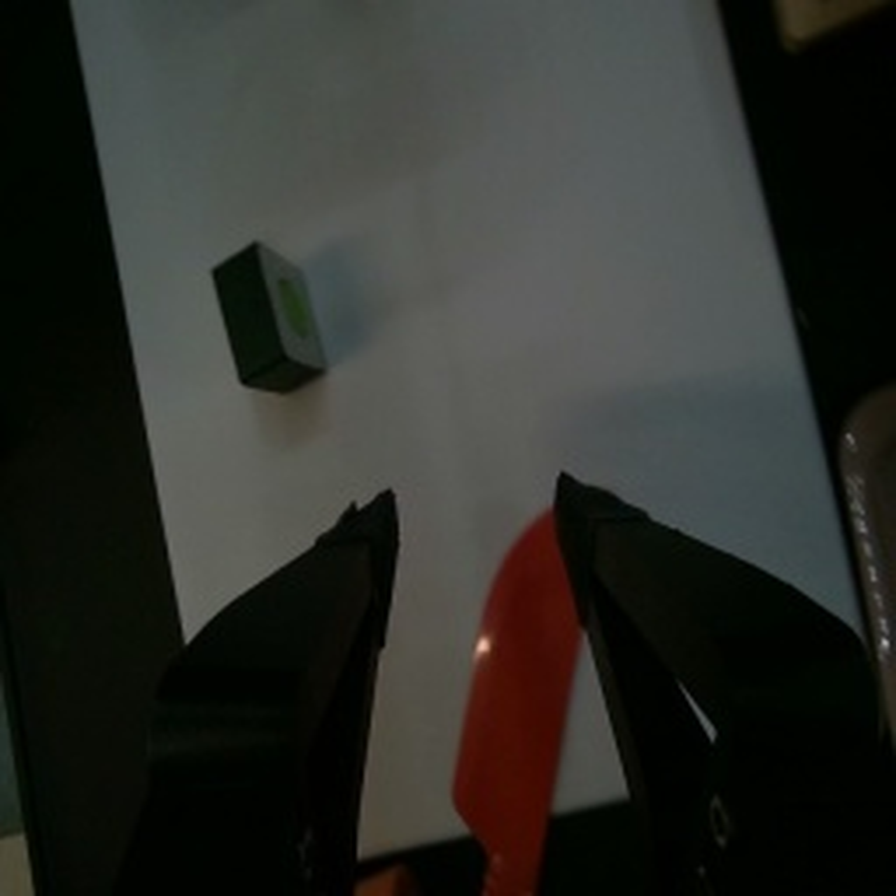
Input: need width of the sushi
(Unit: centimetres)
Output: 3.4 cm
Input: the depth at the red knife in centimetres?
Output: 22.0 cm
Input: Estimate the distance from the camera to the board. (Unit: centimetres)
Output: 22.3 cm
